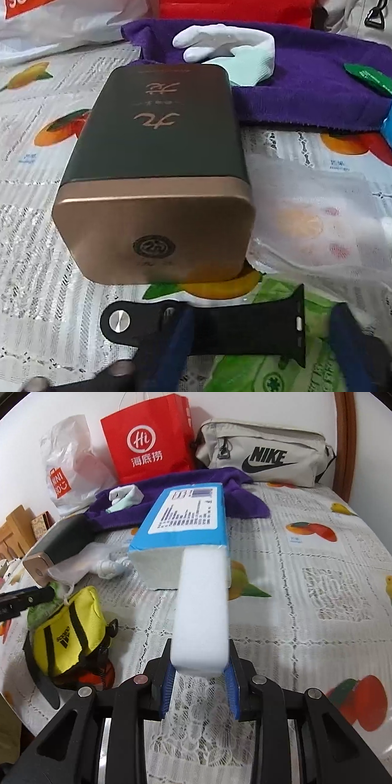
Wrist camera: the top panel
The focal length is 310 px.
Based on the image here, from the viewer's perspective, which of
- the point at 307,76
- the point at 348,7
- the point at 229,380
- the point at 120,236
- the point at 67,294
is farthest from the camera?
the point at 348,7

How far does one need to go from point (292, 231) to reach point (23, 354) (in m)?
0.154

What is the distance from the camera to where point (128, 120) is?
0.451 ft

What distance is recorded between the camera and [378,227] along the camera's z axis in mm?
150

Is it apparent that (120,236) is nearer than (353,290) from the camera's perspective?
Yes

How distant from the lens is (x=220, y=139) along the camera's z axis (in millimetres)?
128

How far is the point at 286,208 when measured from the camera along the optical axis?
0.547ft

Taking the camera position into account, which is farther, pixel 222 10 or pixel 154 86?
pixel 222 10

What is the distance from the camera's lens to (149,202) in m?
0.109

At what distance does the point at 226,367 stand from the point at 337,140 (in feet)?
0.674

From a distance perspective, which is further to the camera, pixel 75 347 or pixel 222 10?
pixel 222 10

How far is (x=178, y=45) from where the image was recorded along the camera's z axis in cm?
31.1

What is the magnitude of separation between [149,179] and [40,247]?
0.321 ft

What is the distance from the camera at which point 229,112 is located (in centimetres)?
14.6

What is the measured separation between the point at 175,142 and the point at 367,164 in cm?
17.1

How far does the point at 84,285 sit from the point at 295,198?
130mm

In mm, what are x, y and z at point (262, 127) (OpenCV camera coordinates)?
(52, -56, 241)

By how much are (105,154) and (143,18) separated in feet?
1.219

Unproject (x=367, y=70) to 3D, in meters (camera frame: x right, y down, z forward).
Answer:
(0.204, -0.165, 0.315)

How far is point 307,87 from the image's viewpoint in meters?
0.290

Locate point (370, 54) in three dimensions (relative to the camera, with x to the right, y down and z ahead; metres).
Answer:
(0.231, -0.211, 0.347)

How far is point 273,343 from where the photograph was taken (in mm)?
99

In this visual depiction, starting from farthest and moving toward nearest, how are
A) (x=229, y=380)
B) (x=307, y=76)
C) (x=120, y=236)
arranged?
(x=307, y=76) → (x=120, y=236) → (x=229, y=380)
